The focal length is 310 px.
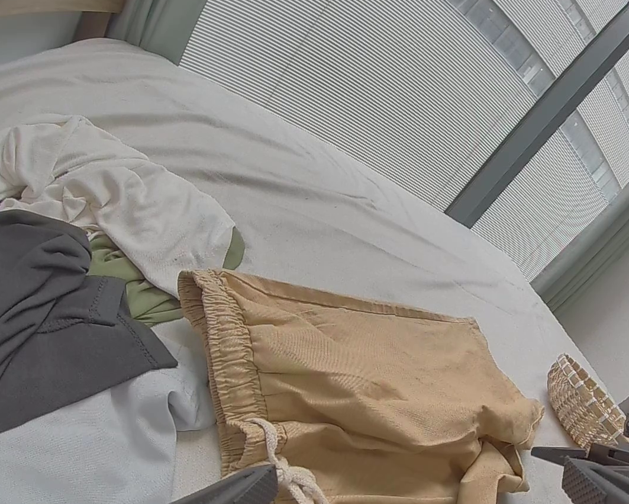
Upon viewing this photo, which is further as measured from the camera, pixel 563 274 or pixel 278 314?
pixel 563 274

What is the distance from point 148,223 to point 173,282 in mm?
62

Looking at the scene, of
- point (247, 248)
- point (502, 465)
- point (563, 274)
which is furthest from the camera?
point (563, 274)

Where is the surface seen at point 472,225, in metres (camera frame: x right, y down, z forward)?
(0.749, -0.150, 1.366)

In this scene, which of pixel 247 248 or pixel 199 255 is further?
pixel 247 248

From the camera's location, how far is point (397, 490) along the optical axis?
19.9 cm

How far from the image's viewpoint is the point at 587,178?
120.8 cm

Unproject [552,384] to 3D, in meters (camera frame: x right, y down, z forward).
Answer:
(0.427, 0.234, 0.407)

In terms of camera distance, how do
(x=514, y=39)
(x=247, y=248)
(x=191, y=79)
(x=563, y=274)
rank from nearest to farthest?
(x=247, y=248)
(x=191, y=79)
(x=514, y=39)
(x=563, y=274)

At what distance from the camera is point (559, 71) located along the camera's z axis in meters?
1.049

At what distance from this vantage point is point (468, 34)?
1.016 metres

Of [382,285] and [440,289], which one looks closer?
[382,285]

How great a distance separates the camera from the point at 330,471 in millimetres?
193

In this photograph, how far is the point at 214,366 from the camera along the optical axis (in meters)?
0.205

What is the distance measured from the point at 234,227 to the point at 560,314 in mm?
2161

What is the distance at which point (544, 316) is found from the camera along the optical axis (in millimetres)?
879

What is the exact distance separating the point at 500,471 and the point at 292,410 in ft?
0.783

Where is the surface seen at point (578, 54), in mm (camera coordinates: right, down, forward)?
(1114, -1022, 989)

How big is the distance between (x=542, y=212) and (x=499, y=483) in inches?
61.92

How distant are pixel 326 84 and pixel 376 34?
26.2 centimetres

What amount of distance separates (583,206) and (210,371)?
6.307ft

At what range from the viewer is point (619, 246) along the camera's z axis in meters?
1.307

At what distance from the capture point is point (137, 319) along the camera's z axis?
24.1 cm
